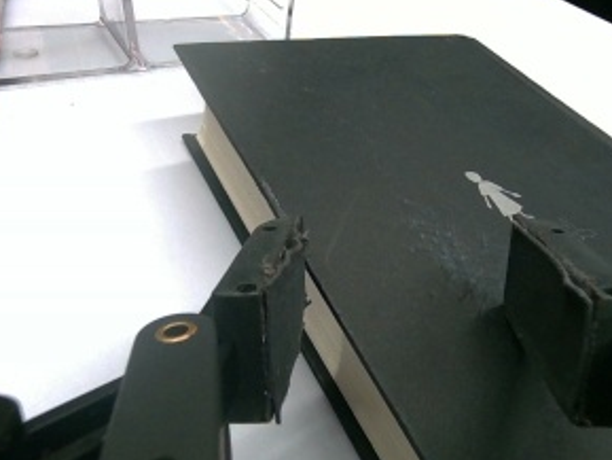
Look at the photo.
nearest to cam (pixel [37, 242]|the black book at [422, 172]) = pixel [37, 242]
pixel [39, 168] depth estimate (centimetres) = 17
more distant: pixel [96, 191] or pixel [145, 140] = pixel [145, 140]
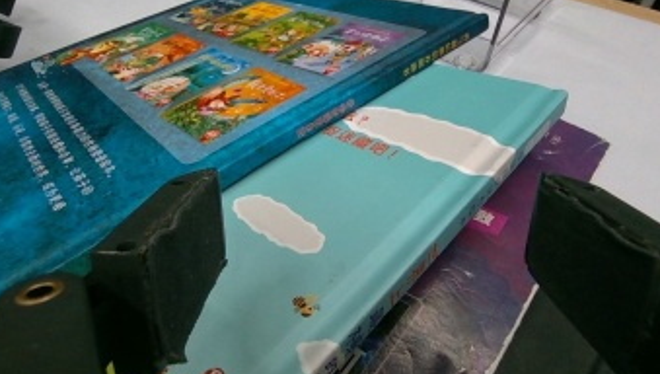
nearest to cam (the purple book at [520, 211]|the turquoise book at [396, 203]) = turquoise book
pixel [493, 117] depth estimate (centimetres) = 15
more distant: pixel [51, 156] or pixel [559, 53] = pixel [559, 53]
